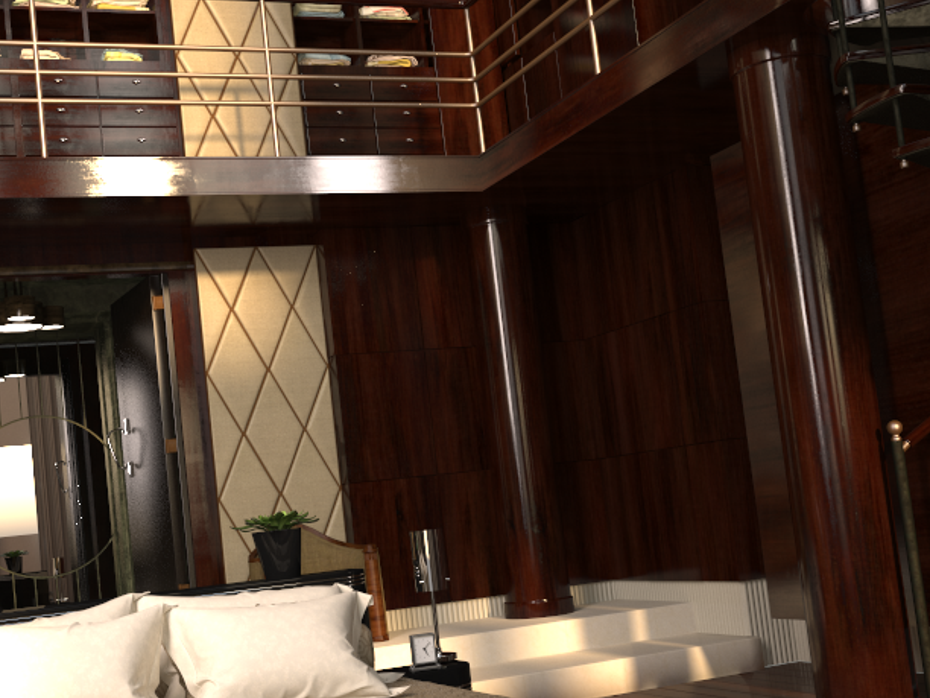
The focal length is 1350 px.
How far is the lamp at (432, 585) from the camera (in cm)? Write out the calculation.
Edges: (423, 529), (441, 662)
Physical size ≈ 39.8 cm
Apparent size = sqrt((441 - 423)^2 + (662 - 529)^2) = 134 px
Depth = focal length * physical size / apparent size = 1350 * 39.8 / 134 = 401.0 cm
